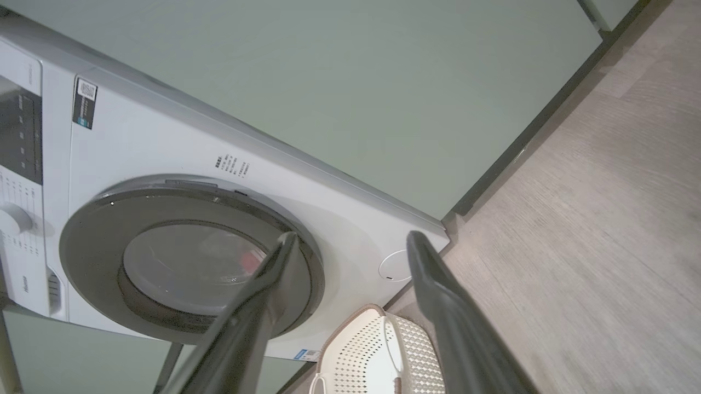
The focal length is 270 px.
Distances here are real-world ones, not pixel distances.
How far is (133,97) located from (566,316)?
74.3 centimetres

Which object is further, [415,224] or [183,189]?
[415,224]

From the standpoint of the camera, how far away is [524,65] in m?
0.45

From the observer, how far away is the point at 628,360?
344mm

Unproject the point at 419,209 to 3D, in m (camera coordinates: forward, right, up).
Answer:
(0.590, 0.148, 0.023)

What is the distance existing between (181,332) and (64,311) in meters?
0.28

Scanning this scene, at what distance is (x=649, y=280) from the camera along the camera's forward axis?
355mm

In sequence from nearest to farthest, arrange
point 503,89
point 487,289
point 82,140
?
point 82,140 → point 503,89 → point 487,289

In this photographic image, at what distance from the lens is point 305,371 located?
3.423 feet

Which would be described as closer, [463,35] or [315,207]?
[463,35]

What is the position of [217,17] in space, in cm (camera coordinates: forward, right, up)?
(34.3, -17.8, 26.8)

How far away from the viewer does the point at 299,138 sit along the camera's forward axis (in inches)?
17.96

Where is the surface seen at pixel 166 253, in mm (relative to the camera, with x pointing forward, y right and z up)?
(581, -406, -74)

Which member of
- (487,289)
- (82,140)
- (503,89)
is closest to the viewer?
(82,140)

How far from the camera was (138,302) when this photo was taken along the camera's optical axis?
0.59 meters

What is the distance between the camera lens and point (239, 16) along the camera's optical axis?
346mm

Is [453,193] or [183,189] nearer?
[183,189]

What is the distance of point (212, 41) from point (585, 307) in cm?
67.9

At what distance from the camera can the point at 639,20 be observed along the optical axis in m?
0.47

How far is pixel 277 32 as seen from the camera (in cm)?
36.4

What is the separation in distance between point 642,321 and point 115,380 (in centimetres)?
133.5

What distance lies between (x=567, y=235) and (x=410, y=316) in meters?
0.41

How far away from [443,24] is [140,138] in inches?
19.26
